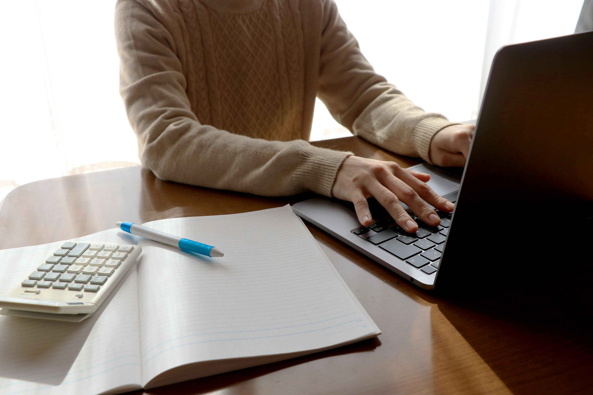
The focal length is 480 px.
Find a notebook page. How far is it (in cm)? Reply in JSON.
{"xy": [241, 292], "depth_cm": 43.7}
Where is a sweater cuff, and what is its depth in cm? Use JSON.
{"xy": [319, 168], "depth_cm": 63.7}
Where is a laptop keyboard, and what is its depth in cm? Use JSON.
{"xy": [410, 243], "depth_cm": 50.9}
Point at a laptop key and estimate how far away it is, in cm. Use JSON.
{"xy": [400, 249], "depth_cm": 49.8}
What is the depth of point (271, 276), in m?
0.465
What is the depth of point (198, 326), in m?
0.393
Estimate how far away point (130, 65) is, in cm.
77.0
